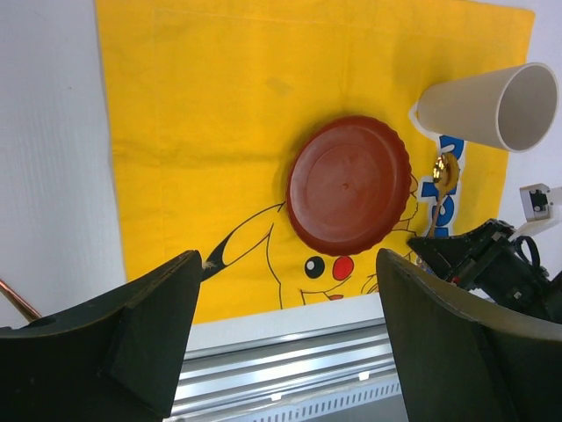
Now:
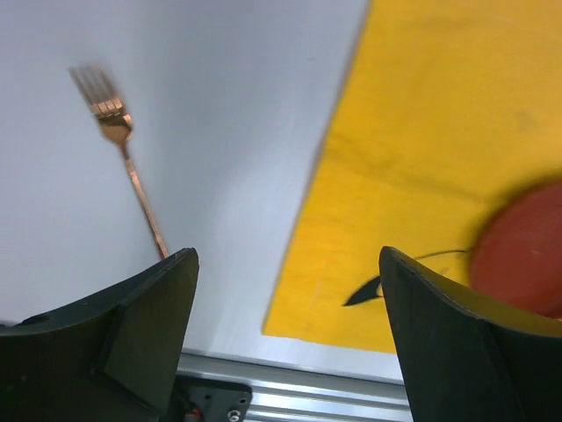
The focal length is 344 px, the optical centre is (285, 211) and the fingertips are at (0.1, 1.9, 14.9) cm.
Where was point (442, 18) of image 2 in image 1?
[165, 26]
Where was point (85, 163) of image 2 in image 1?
out of view
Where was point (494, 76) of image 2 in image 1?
[234, 60]
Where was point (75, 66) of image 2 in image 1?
out of view
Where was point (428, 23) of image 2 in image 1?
[155, 33]
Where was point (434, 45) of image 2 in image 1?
[169, 49]
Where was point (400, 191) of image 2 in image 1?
[199, 170]
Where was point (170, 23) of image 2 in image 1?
out of view
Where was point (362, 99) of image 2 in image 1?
[128, 107]
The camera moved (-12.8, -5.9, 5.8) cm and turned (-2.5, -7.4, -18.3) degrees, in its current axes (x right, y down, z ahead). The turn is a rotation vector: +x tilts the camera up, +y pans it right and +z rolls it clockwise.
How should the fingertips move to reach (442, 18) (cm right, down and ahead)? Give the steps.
Match in image 1: (165, 26)
Lens distortion: small
Without the rotation = (165, 26) rotated by (2.5, 7.4, 18.3) degrees = (275, -10)
Parallax in x = 275 - 442 = -167 px
Pixels from centre = 275 - 285 = -10 px
Depth = (focal length · move right - pixels from centre · move ahead) / parallax = (344 · (-12.8) - (-10) · 5.8) / (-167) = (-4403.2 - (-58)) / (-167) = -4345.2 / (-167) = 26.0 cm
Right of the camera ≈ 12.0 cm
Down from the camera ≈ -14.8 cm
From the fingertips = (right, down, depth) - fingertips = (12.0, -14.8, 26.0) - (0.1, 1.9, 14.9) = (11.9, -16.7, 11.1) cm
Between the fingers? no
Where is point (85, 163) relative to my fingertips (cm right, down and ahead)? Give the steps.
Match in image 1: out of view, so can't triangulate
Depth ≈ 26.9 cm
Right of the camera ≈ -15.8 cm
Down from the camera ≈ -3.8 cm
From the fingertips = (right, down, depth) - fingertips = (-15.8, -3.8, 26.9) - (0.1, 1.9, 14.9) = (-15.9, -5.7, 12.0) cm
Between the fingers? no
